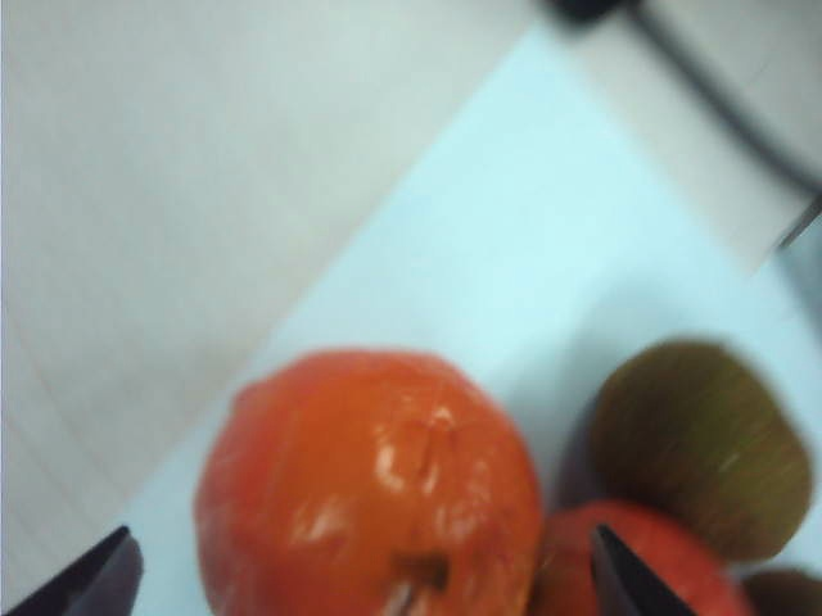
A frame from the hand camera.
**What's the along-axis gap between the gripper tips and the white paper sheet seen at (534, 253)? Use a full sentence.**
In the pointing direction, the distance still to close between the jaws and the white paper sheet is 119 mm.

**Does the extended centerline of the gripper come within 20 mm of the white paper sheet?**
No

